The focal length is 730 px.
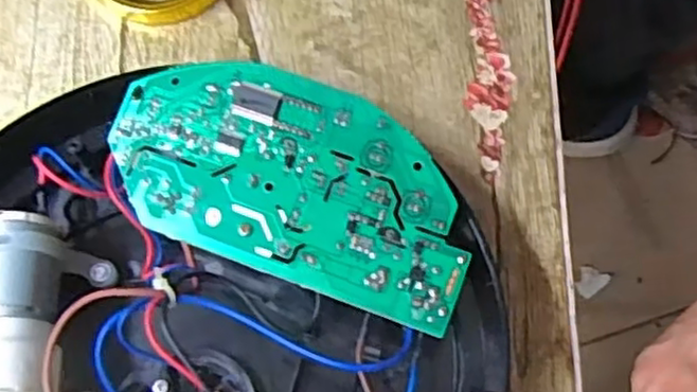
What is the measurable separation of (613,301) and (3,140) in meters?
0.64

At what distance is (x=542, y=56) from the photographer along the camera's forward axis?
0.33 m

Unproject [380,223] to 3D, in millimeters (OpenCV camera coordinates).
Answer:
(12, 10, 269)

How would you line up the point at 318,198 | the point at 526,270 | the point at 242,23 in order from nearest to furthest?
the point at 318,198, the point at 526,270, the point at 242,23

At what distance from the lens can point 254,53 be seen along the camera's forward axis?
1.093 ft

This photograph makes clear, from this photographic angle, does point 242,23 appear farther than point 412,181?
Yes

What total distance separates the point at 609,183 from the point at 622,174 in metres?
0.02

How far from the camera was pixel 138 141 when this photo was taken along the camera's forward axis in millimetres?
287

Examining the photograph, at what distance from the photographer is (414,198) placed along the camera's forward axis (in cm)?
26.8

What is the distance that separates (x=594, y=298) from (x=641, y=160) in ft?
0.55

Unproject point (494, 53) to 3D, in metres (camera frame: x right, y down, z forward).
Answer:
(0.066, -0.064, 0.328)

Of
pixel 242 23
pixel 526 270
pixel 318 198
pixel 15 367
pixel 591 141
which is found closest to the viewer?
pixel 15 367

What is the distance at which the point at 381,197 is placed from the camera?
270mm

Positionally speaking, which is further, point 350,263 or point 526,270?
point 526,270

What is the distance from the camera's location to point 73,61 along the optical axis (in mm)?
336

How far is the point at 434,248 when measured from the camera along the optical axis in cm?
26.4

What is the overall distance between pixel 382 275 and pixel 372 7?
0.13 meters

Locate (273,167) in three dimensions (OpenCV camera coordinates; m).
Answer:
(-0.028, -0.010, 0.278)

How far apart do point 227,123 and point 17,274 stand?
9.1cm

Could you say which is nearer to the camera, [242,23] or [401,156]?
[401,156]

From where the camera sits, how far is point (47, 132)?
0.976 ft

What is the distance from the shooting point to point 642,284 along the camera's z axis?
0.77 meters

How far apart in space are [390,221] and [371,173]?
0.02 m
